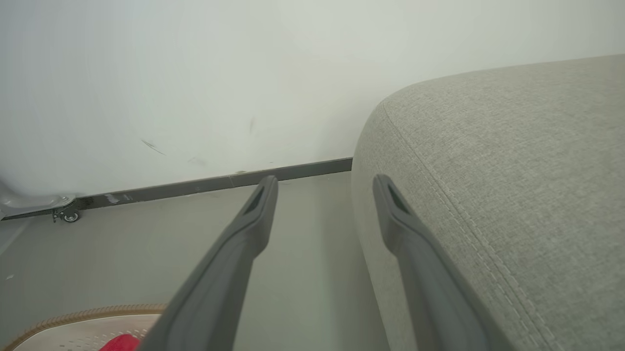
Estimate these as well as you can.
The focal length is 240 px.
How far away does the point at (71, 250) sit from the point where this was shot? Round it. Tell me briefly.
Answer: From the viewpoint of this photo, the point at (71, 250) is 63 centimetres away.
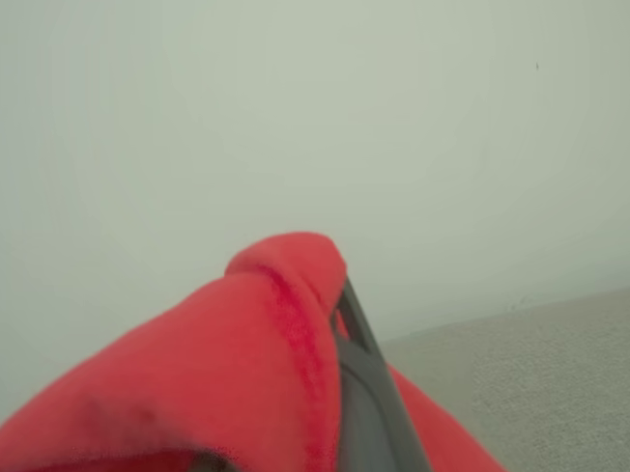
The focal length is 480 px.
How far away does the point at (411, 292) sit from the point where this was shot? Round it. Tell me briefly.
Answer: From the viewpoint of this photo, the point at (411, 292) is 80 centimetres away.
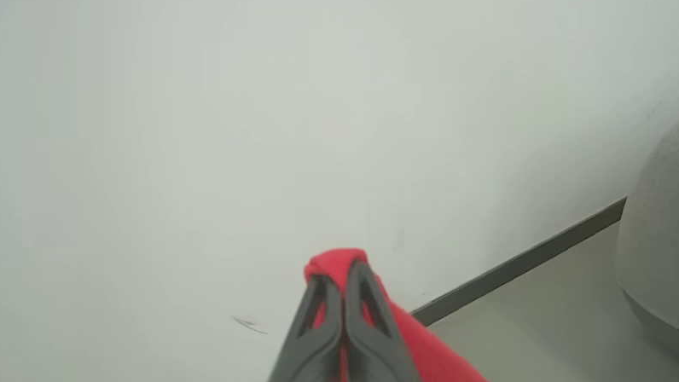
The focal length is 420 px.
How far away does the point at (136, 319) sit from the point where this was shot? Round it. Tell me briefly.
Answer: From the viewpoint of this photo, the point at (136, 319) is 55 centimetres away.
